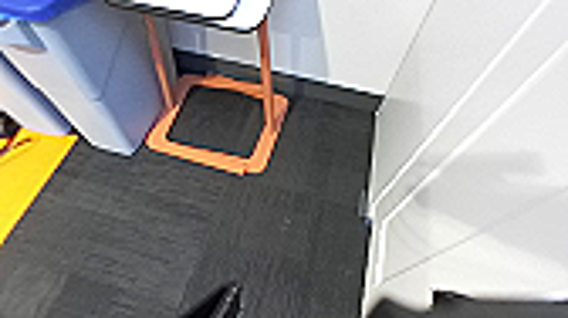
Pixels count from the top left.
### The white wardrobe door at (x=475, y=170) is how far from the camera? Measure in cm.
55.6

### How far is the pale grey bin at (x=92, y=76) from me, looking through this camera? Measure in cm.
84.6

### Identify whichever of pixel (x=346, y=177) and pixel (x=451, y=65) lies farther from the camera.
pixel (x=346, y=177)

### Report the depth value at pixel (x=302, y=299). Measure in cm.
97.0

### How far is pixel (x=387, y=42) from where the picture was taken? Measure in cm.
115.1

